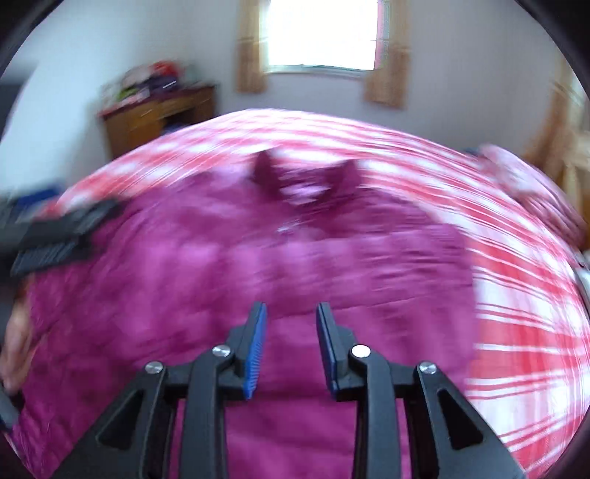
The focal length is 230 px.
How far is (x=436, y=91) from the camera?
121.6 centimetres

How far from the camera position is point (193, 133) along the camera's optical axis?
2.407ft

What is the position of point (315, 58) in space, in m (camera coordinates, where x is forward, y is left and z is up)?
(1.527, -0.248, 1.800)

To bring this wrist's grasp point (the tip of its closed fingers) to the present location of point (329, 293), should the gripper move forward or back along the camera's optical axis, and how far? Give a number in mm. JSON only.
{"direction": "forward", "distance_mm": 50}

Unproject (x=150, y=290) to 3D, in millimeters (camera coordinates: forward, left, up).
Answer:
(164, 117, -33)

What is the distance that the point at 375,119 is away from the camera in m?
1.643

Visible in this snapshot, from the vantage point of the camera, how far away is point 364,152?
1.890 feet

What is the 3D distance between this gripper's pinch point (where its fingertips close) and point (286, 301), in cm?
4.7

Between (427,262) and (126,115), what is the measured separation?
196.8cm

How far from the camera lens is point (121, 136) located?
1.286 m

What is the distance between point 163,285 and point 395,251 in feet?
0.731

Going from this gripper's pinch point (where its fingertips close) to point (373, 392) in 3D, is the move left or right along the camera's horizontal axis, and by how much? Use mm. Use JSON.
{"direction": "right", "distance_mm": 23}

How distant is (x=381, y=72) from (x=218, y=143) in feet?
5.281

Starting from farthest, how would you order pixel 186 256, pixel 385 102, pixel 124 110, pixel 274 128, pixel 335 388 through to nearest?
1. pixel 385 102
2. pixel 124 110
3. pixel 274 128
4. pixel 186 256
5. pixel 335 388

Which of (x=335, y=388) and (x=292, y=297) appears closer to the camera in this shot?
(x=335, y=388)

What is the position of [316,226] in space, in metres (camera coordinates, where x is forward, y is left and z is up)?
(0.269, -0.034, 0.030)

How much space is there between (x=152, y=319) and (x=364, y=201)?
274 mm

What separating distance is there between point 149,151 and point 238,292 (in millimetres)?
670

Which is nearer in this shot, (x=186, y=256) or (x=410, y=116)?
(x=186, y=256)

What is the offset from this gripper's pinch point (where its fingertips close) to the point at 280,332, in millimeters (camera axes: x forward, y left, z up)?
(26, 7, -22)

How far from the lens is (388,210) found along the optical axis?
271 mm

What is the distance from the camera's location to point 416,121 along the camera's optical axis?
1.484m

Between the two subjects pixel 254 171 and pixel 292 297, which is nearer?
pixel 292 297

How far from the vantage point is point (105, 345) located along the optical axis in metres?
0.118

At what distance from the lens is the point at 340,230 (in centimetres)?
25.8

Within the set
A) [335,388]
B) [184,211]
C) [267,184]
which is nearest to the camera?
[335,388]

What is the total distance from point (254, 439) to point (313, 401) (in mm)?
45
